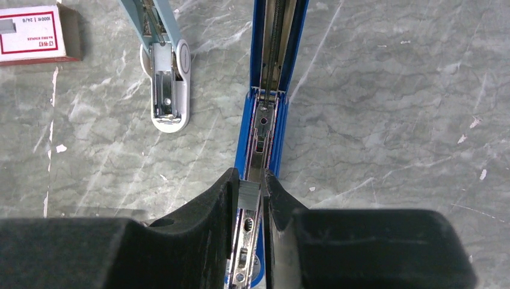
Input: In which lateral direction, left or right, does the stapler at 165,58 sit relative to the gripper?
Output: Should be left.
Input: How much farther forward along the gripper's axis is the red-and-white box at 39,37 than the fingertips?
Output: 94mm ahead.
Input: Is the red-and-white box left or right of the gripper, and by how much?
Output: That's 152mm left.
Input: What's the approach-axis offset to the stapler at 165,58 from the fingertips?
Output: About 78mm.
